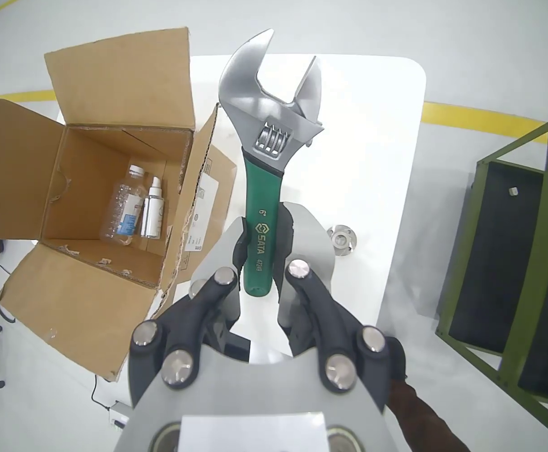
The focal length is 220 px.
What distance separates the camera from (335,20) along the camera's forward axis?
1.068 metres

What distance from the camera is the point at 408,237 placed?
36.69 inches

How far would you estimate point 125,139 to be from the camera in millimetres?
391

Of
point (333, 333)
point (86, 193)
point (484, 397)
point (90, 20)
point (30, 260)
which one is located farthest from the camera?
point (90, 20)

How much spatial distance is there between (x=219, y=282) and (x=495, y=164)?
1.096 meters

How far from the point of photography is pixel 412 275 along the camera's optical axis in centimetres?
91.6

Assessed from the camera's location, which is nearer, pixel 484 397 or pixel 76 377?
pixel 484 397

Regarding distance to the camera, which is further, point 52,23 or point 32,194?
point 52,23

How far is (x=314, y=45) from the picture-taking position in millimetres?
1084

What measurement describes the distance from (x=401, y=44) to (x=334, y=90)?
0.995 meters

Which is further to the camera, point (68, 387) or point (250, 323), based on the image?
point (68, 387)

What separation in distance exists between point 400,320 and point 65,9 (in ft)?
11.498

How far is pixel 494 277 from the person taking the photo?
736 millimetres

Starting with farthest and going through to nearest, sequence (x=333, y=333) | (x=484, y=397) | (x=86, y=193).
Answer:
(x=484, y=397) > (x=86, y=193) > (x=333, y=333)

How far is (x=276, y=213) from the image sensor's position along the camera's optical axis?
0.124 metres

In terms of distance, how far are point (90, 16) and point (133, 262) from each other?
246.0 centimetres

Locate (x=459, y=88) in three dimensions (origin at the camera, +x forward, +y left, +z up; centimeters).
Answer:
(92.9, -85.1, 62.8)

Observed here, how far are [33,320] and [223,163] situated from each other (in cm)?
38.9

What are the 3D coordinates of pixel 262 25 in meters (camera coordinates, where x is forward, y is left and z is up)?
(1.153, 0.069, 1.145)

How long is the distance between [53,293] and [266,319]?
35.8 cm

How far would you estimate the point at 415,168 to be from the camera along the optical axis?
0.942 m

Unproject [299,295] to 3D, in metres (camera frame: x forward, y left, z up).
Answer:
(0.083, -0.009, -0.027)

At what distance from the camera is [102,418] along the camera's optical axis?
1.179 m
